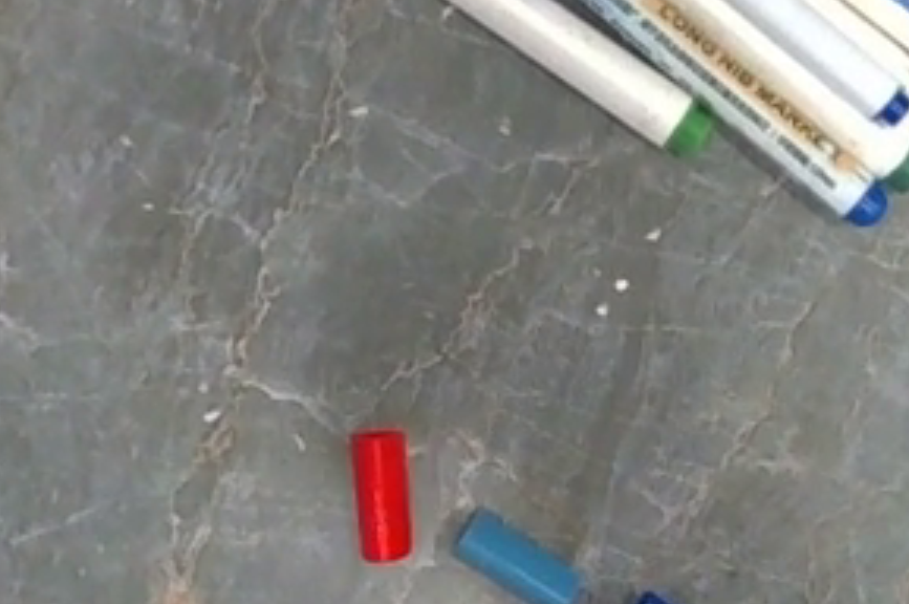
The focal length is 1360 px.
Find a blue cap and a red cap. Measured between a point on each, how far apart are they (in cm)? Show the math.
Blue cap: at (495, 548), depth ≈ 31.9 cm
Red cap: at (375, 445), depth ≈ 31.8 cm
Gap across the image ≈ 3.7 cm
Depth gap = 31.9 - 31.8 = 0.1 cm
Distance = √(gap across the image² + depth gap²) = √(3.7² + 0.1²) = 3.7 cm
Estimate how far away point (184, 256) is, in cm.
32.0
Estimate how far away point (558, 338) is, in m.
0.32
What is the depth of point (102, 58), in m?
0.31
